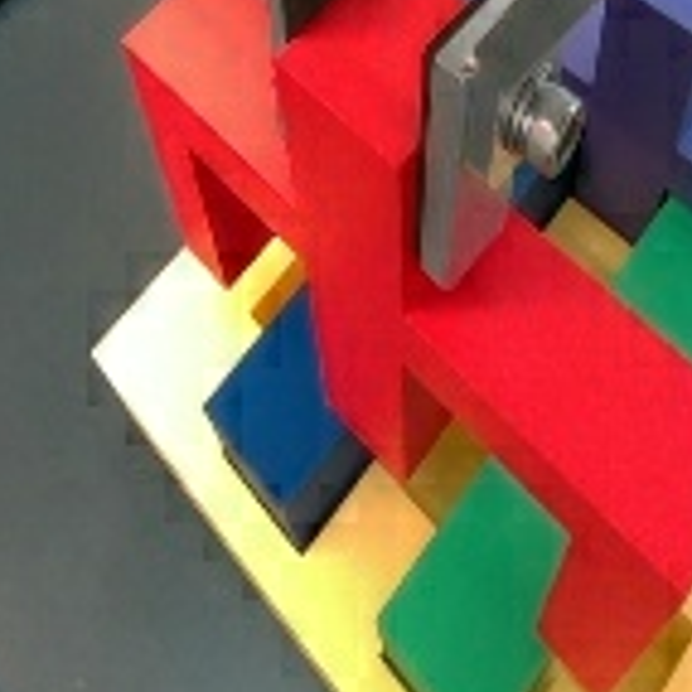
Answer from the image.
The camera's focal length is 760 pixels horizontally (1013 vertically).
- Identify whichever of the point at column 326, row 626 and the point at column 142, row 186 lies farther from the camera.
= point at column 142, row 186
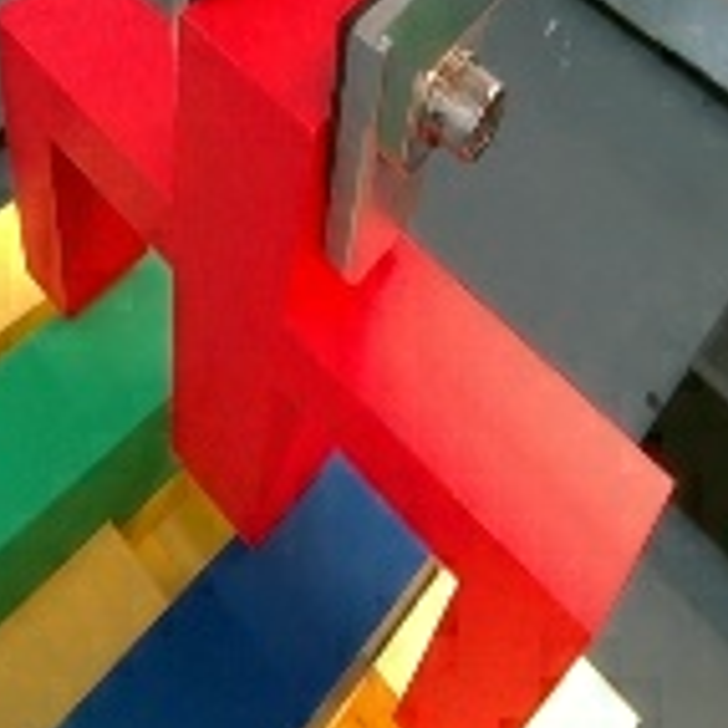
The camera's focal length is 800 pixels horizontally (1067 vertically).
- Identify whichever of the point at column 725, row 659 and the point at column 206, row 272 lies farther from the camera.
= point at column 725, row 659
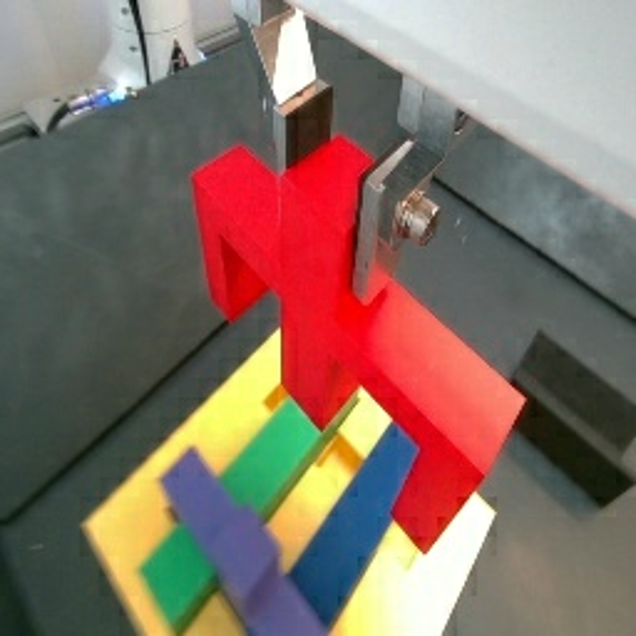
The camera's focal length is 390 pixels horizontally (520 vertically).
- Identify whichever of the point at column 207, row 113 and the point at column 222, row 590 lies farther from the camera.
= point at column 207, row 113
